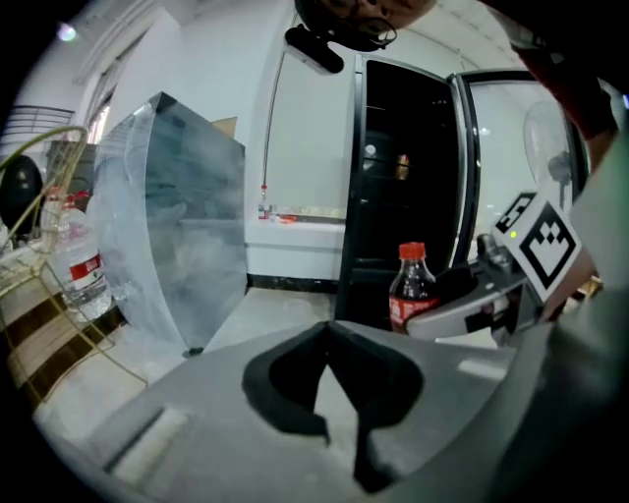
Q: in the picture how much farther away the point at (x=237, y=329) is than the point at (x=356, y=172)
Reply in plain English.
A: Something like 191 mm.
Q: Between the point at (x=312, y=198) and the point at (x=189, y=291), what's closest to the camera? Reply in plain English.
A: The point at (x=189, y=291), I think.
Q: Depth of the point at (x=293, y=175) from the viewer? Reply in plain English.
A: Roughly 942 mm from the viewpoint.
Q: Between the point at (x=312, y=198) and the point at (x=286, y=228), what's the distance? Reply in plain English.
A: About 313 mm, straight-line.
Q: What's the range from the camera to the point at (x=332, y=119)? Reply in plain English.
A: About 842 mm from the camera.
